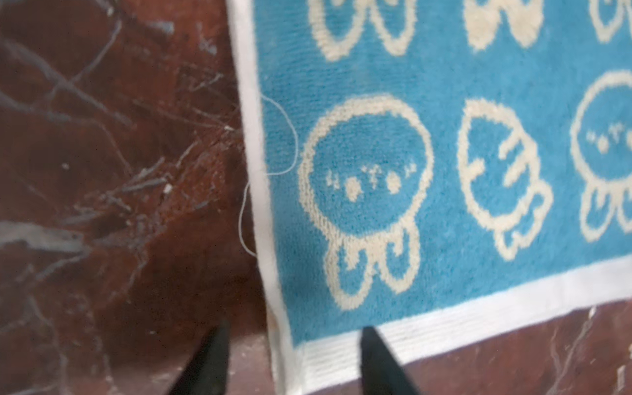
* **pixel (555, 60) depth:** 129 mm.
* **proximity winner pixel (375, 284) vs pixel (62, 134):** Pixel (62, 134).
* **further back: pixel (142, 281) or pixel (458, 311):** Pixel (458, 311).
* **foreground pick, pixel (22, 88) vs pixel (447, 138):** Pixel (22, 88).
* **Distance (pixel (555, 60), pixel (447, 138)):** 54 mm.
